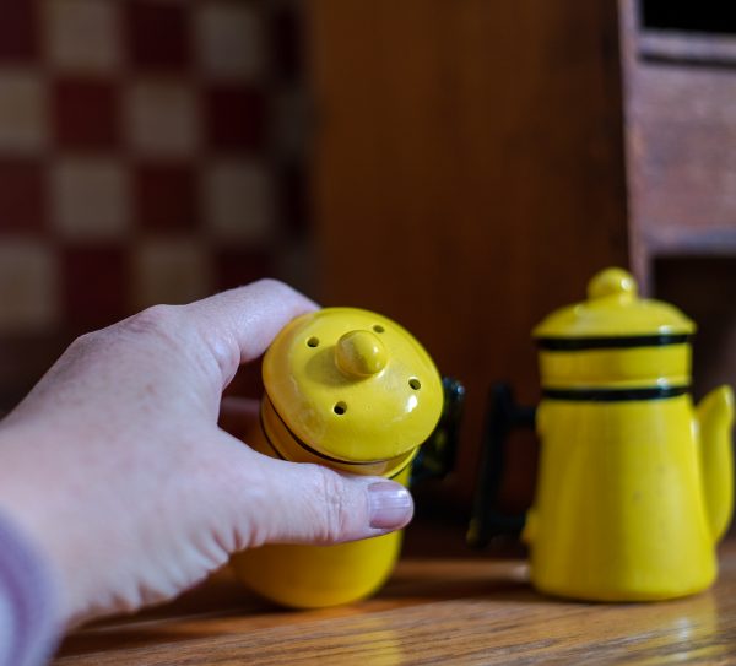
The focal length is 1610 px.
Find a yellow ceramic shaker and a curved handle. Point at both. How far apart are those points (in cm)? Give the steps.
Yellow ceramic shaker: pixel (626, 453), depth ≈ 52.3 cm
Curved handle: pixel (496, 467), depth ≈ 56.0 cm
Offset across the image ≈ 4.0 cm
Depth offset = 56.0 - 52.3 = 3.7 cm
Total distance = √(offset across the image² + depth offset²) = √(4.0² + 3.7²) = 5.4 cm
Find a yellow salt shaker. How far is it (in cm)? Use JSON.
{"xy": [347, 431], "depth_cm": 47.8}
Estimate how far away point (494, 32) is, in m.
0.66
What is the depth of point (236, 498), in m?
0.45
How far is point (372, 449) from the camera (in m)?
0.48
